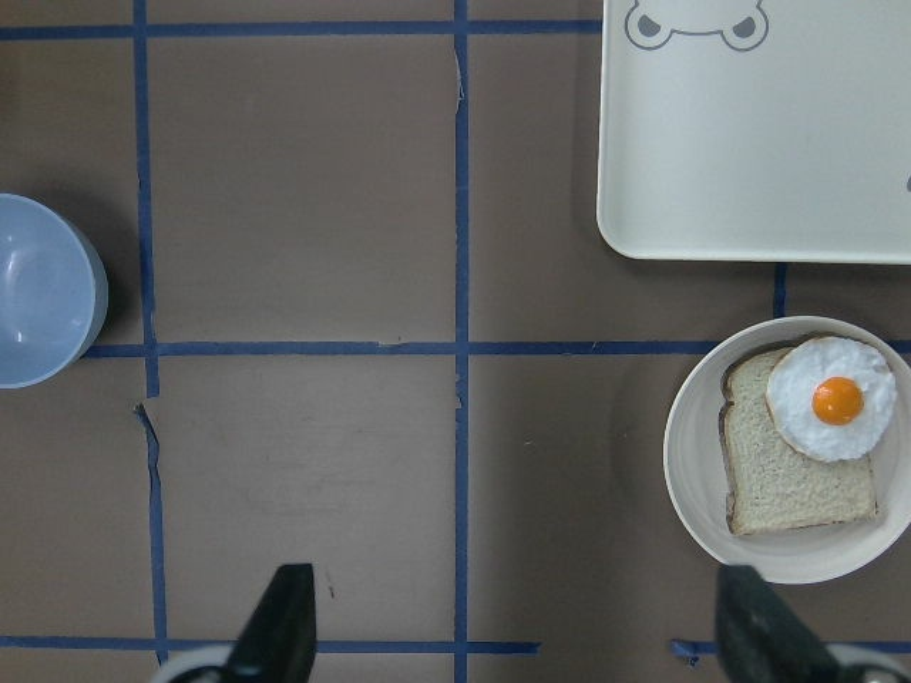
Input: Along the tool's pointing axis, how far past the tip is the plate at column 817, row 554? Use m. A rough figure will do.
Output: Looks like 0.32 metres.
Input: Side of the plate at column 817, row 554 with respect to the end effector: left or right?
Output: My answer: right.
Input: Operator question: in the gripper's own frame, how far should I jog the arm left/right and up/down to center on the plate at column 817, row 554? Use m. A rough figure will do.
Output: The in-plane displacement from the gripper axis to the plate at column 817, row 554 amounts to 0.25 metres to the right and 0.14 metres down.
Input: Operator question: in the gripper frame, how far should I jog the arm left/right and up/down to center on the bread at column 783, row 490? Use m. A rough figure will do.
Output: You'd move 0.23 metres to the right and 0.09 metres down.
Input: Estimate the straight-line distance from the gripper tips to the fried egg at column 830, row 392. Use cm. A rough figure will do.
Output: Distance is 40 centimetres.
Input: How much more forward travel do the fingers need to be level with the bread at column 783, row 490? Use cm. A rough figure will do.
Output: 32 centimetres from the fingertips.
